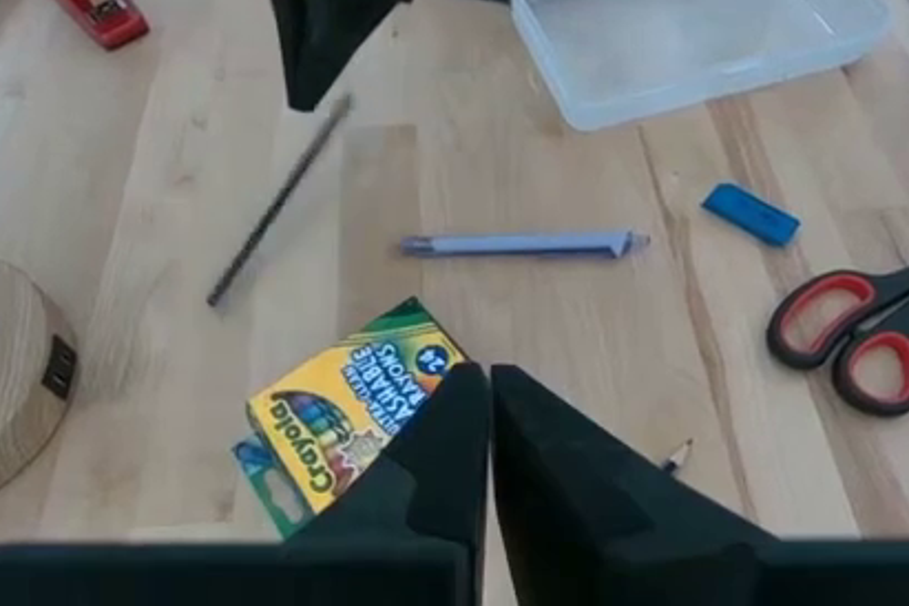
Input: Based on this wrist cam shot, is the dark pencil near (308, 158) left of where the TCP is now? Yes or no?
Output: yes
